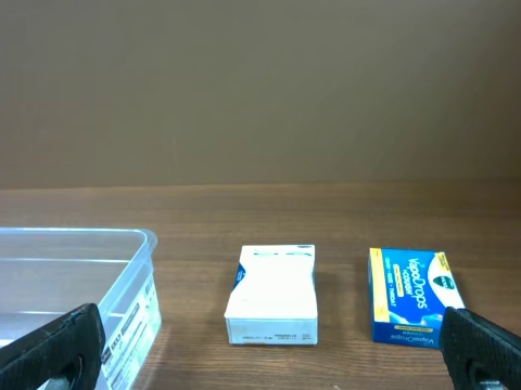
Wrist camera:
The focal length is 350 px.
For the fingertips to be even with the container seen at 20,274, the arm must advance 20.8 cm.
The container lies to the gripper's left.
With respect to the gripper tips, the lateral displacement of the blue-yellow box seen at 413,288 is 12.3 cm to the right.
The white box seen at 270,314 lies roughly 21.5 cm from the fingertips.
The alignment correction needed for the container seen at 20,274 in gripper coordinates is 26.1 cm to the left and 14.6 cm down.
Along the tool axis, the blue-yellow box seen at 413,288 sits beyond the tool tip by 19.4 cm.
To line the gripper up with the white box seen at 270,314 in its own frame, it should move 1.0 cm to the left and 14.6 cm down.
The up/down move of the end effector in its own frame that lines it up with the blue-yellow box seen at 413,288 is 14.9 cm down.
